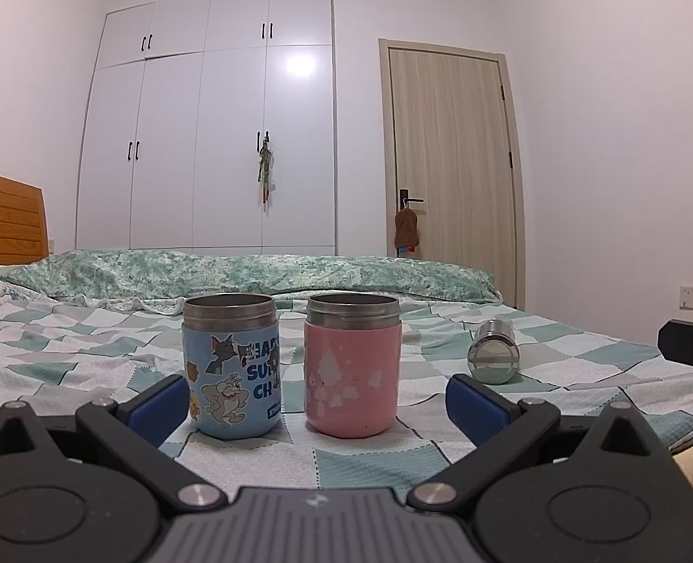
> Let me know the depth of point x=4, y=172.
1462mm
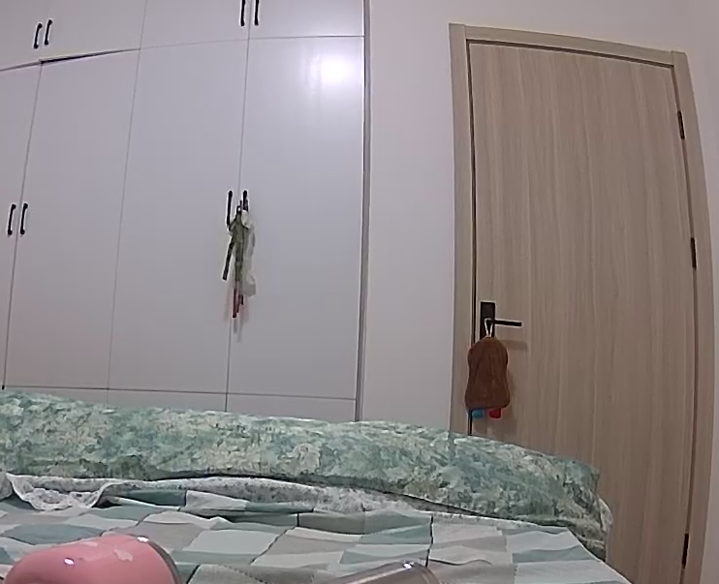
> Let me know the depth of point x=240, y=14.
2674mm
